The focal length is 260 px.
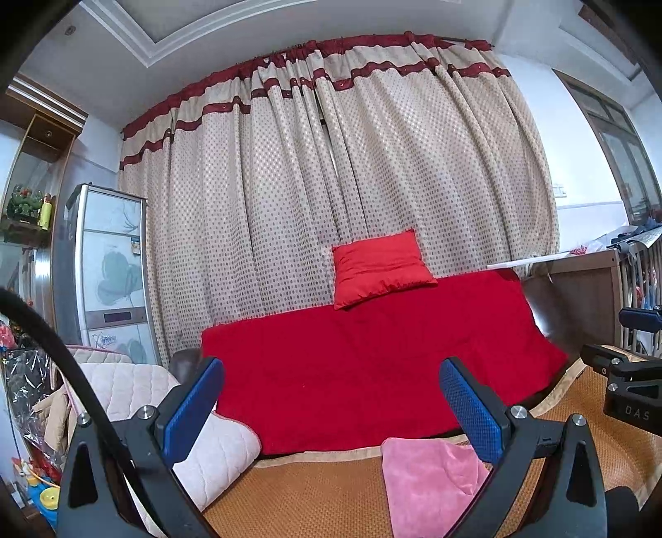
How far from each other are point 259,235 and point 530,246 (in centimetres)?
146.1

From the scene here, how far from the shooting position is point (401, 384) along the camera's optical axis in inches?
29.77

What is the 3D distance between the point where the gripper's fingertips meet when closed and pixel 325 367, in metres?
0.761

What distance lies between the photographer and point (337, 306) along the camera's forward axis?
0.969 metres

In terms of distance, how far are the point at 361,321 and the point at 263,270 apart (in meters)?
0.549

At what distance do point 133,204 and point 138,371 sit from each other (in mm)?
981

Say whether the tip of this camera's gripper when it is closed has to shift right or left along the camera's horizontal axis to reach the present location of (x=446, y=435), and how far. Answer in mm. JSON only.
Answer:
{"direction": "right", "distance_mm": 350}

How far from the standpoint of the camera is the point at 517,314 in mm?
767

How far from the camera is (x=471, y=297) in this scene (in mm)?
842

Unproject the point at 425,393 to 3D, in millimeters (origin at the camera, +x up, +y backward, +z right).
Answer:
(-351, -709, 305)

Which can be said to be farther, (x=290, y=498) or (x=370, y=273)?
(x=370, y=273)

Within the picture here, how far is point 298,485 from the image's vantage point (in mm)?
494

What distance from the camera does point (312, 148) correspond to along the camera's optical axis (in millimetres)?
1172

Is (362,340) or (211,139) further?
(211,139)

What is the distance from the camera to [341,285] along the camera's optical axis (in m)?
1.027

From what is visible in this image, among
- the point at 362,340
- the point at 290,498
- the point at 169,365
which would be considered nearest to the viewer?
the point at 290,498

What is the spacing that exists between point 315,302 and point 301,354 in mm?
330

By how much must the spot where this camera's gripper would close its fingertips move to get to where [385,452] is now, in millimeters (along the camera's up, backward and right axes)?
(-361, -354, 130)

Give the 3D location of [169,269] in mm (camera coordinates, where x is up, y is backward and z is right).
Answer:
(81, -1211, -906)

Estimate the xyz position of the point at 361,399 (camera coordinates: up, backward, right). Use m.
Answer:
(-0.379, -0.757, 0.101)

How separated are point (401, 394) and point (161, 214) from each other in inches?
60.15

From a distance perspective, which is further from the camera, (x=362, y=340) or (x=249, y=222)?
(x=249, y=222)

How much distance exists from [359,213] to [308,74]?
1.040m

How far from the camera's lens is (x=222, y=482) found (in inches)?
18.65

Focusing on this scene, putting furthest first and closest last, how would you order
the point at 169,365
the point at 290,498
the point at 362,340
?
1. the point at 169,365
2. the point at 362,340
3. the point at 290,498

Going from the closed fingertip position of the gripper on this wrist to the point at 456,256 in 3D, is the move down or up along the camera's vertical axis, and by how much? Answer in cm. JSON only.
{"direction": "up", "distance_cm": 16.1}

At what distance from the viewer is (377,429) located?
0.681m
